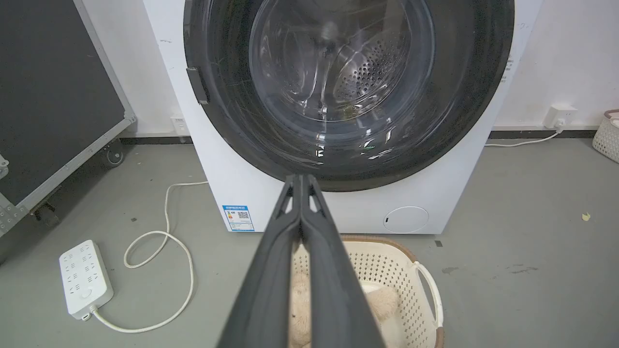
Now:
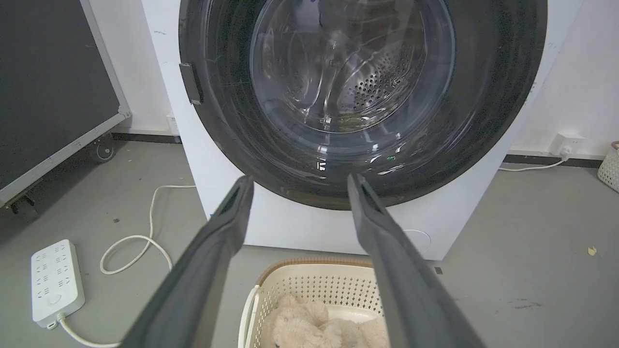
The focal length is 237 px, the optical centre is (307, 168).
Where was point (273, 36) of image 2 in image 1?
[268, 38]
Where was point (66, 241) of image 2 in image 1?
[89, 242]
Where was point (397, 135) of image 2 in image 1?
[388, 119]
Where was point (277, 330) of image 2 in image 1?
[292, 301]
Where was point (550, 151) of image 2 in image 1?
[544, 124]
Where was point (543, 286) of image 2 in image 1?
[539, 252]
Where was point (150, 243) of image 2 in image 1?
[168, 237]
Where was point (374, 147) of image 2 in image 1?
[367, 132]
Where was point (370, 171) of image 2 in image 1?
[362, 156]
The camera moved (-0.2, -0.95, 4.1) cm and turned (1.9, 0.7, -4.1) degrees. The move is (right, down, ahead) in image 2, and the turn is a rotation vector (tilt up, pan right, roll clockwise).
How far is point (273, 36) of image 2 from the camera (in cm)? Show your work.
Same point in image 1: (268, 38)
Lens distortion: small
Without the rotation = (268, 38) rotated by (-1.9, -0.7, 4.1) degrees = (275, 45)
Disparity in y = 45 - 36 = 9 px, too small to triangulate
Depth ≈ 36.3 cm
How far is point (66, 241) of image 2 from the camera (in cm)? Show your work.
Same point in image 1: (89, 242)
Lens distortion: too large to triangulate
Depth ≈ 65.7 cm
